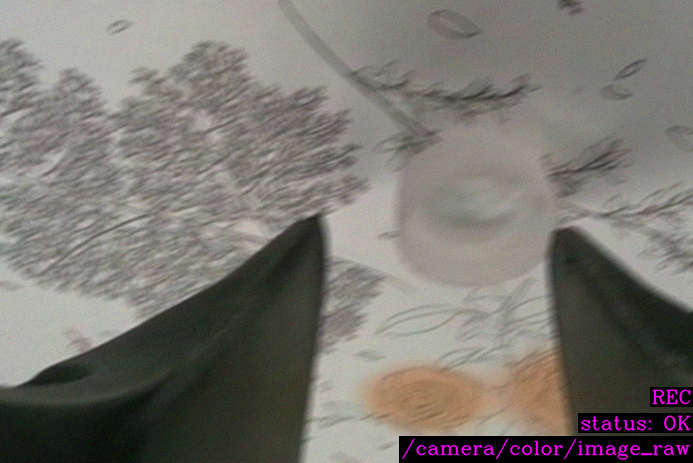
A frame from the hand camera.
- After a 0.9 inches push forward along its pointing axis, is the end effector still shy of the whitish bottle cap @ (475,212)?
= No.
